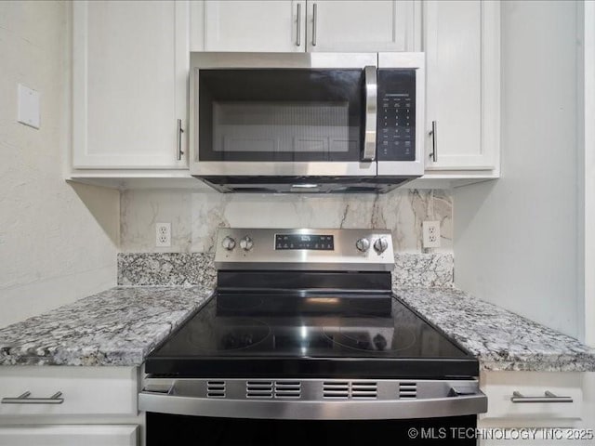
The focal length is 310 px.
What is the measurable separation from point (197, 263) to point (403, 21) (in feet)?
4.11

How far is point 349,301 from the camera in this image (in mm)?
1257

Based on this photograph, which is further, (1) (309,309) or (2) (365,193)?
(2) (365,193)

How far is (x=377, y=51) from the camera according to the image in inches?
42.2

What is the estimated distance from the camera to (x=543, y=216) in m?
0.92

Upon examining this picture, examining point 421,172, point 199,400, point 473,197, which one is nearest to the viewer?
point 199,400

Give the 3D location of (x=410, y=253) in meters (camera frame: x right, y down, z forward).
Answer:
(0.52, 0.14, 1.42)

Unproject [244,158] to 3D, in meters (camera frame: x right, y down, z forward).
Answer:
(-0.17, -0.21, 1.01)

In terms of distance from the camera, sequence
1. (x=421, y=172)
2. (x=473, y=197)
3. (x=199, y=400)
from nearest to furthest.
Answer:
1. (x=199, y=400)
2. (x=421, y=172)
3. (x=473, y=197)

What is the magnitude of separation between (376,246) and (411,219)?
0.24 m

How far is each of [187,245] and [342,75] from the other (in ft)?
3.19

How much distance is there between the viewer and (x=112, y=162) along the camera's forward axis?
1100 millimetres

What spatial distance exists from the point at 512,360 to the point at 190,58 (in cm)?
126

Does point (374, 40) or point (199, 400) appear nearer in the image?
point (199, 400)

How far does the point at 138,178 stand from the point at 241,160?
1.51ft

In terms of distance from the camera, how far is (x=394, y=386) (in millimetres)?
726

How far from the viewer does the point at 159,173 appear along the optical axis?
112 cm

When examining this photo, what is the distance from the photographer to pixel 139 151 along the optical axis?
1100 mm

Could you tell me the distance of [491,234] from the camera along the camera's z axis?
116 centimetres

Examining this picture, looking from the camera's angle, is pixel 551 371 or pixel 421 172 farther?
pixel 421 172

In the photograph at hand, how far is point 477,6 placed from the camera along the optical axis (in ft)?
3.56

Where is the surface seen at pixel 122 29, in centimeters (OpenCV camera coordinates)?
(-62, -68, 109)

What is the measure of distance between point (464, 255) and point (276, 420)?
1022mm
